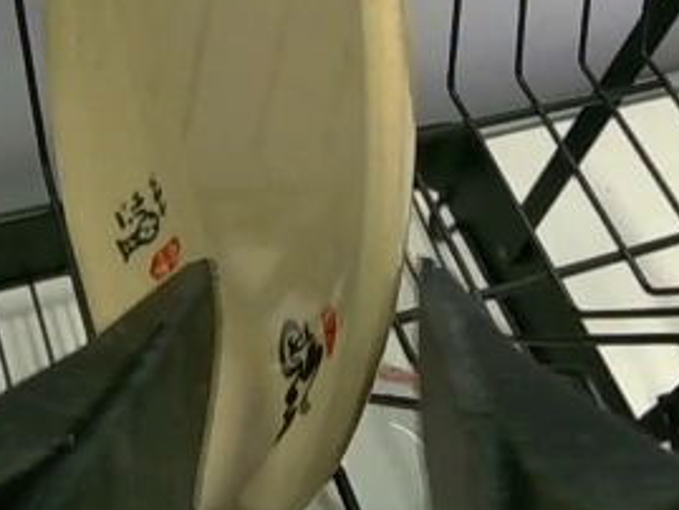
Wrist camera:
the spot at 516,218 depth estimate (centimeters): 42.8
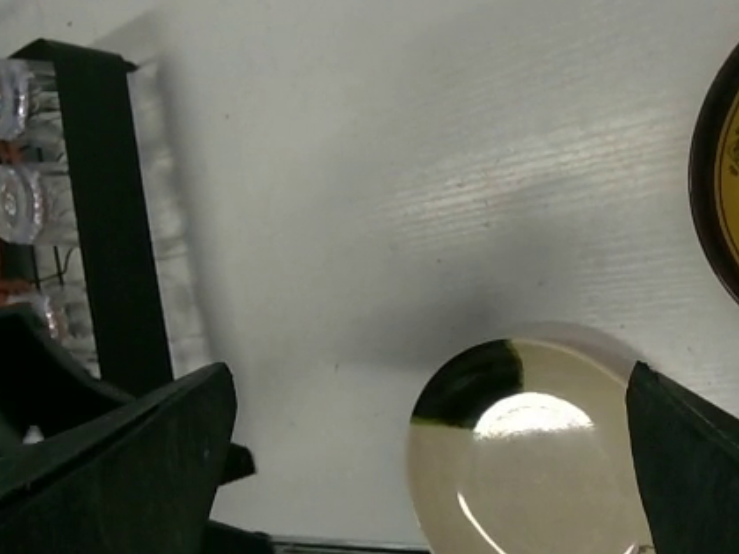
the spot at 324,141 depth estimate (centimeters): 41.5
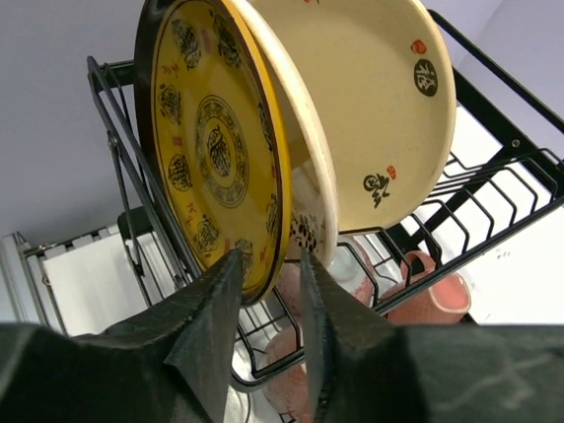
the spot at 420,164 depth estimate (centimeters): 19.5
